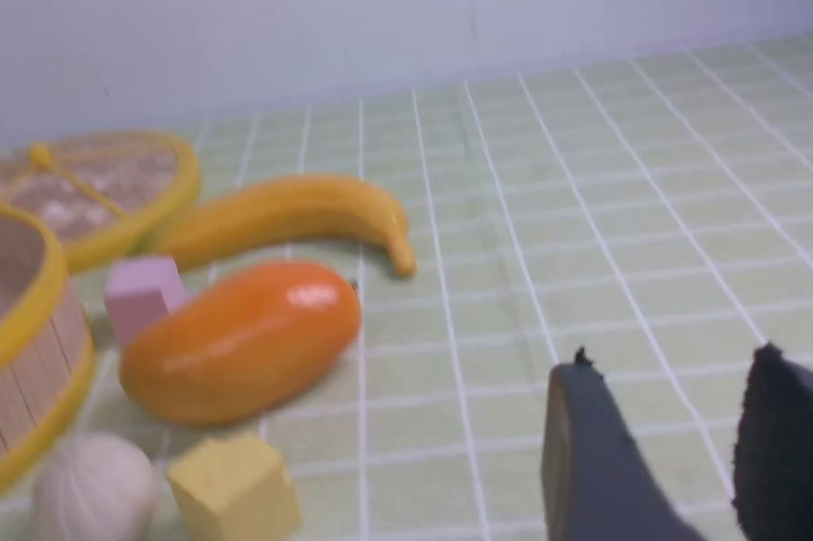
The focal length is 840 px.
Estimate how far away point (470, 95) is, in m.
0.720
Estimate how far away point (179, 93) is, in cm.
77.6
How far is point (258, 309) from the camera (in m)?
0.396
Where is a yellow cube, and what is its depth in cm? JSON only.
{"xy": [229, 477], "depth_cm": 32.5}
